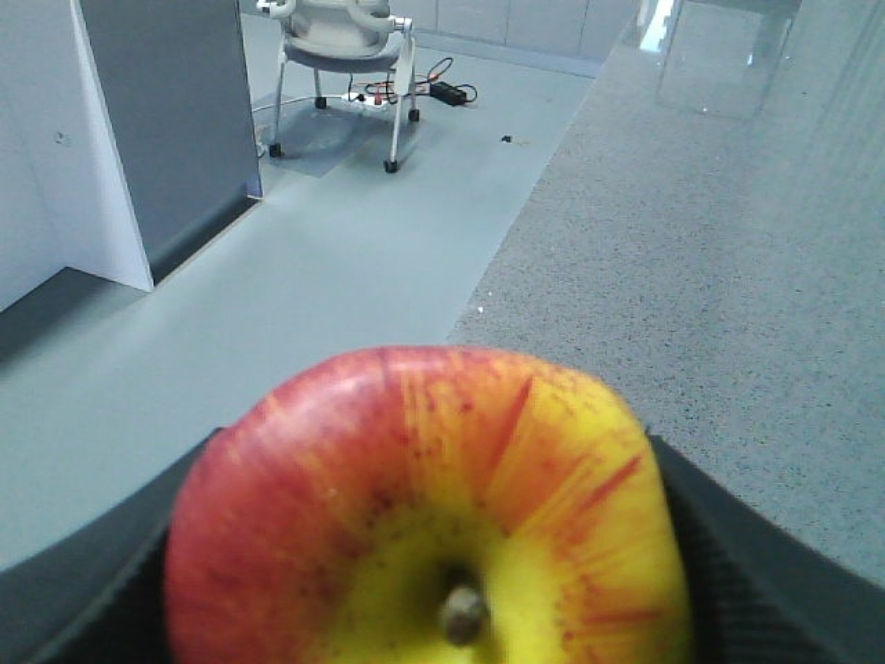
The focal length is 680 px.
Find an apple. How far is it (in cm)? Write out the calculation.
Pixel: (422, 504)
Opposite edges: (176, 505), (665, 505)
Size in the image = 665 − 176 = 489 px
Real size ≈ 6.2 cm
Distance = focal length × real size / size in the image = 680 × 6.2 / 489 = 8.6 cm
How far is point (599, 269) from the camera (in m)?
0.84
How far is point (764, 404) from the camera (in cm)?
66.5
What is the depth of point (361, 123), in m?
3.12
